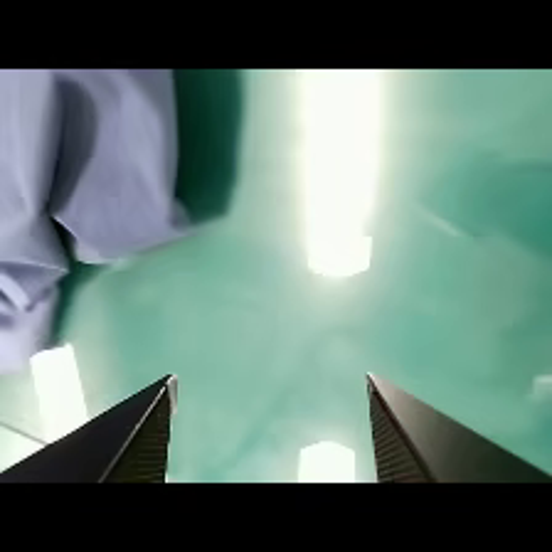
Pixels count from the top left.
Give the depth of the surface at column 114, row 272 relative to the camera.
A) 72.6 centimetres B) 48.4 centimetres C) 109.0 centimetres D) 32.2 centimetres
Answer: D
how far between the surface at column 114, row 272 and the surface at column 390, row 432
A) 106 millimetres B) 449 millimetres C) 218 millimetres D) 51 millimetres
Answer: C
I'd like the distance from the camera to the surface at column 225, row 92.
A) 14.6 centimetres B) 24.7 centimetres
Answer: B
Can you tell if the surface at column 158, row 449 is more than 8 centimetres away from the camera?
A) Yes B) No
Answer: A
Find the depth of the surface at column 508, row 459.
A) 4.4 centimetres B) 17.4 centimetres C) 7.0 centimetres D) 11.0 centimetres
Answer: D
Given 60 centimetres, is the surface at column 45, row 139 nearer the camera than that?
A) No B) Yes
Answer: B
